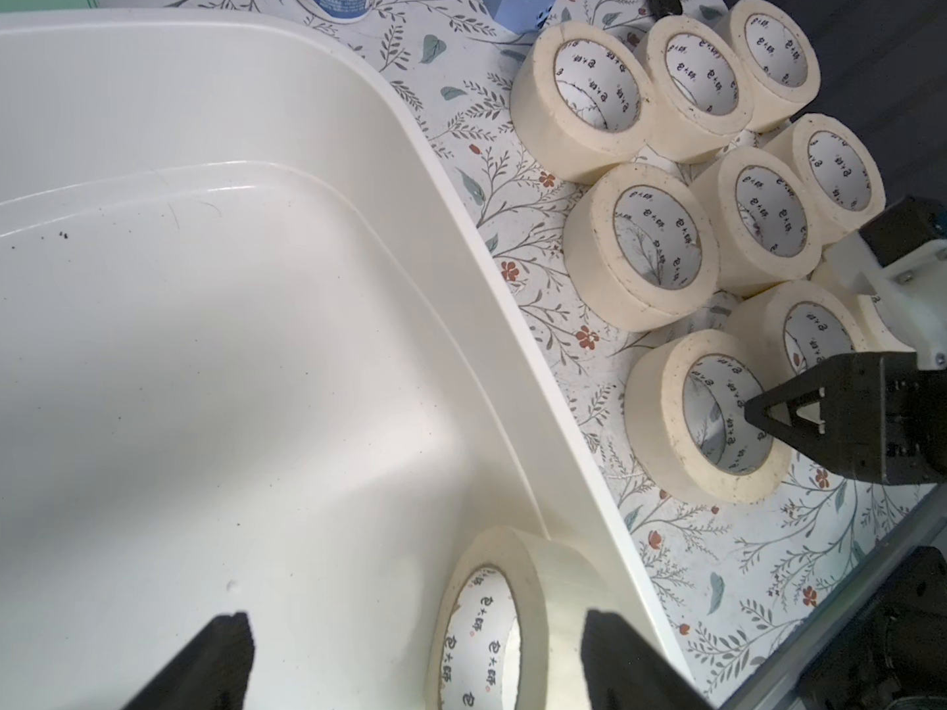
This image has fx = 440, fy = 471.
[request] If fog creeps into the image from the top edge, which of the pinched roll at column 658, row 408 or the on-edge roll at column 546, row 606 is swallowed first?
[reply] the pinched roll
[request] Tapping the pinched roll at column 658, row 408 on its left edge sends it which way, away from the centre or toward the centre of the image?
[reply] away from the centre
